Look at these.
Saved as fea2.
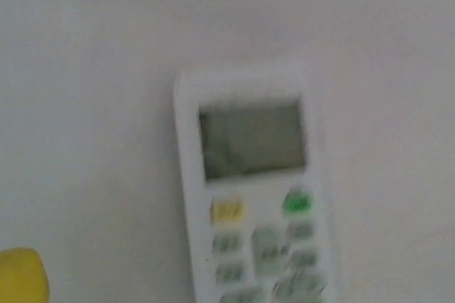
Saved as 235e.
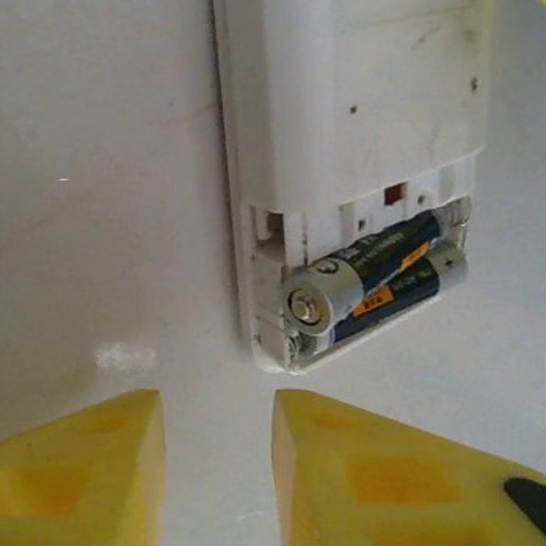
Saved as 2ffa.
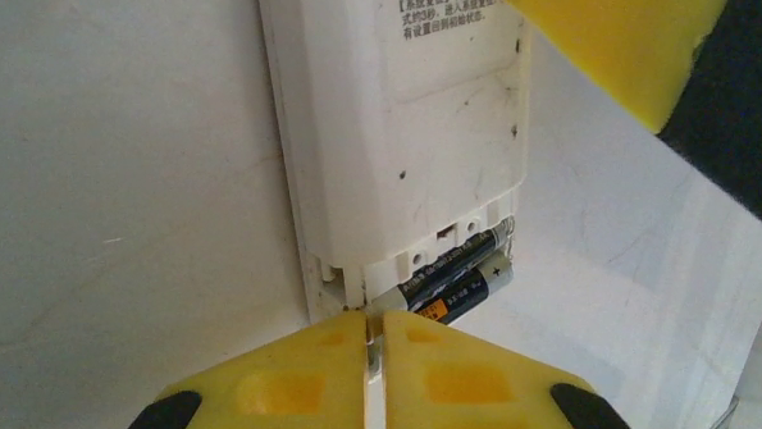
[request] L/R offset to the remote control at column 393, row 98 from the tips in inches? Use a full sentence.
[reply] The lateral offset of the remote control at column 393, row 98 from the gripper fingertips is 0.1 inches right.
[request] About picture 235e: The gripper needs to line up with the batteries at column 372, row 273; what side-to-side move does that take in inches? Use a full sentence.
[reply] To be in line with the batteries at column 372, row 273, the fingertips should slide 1.0 inches right.
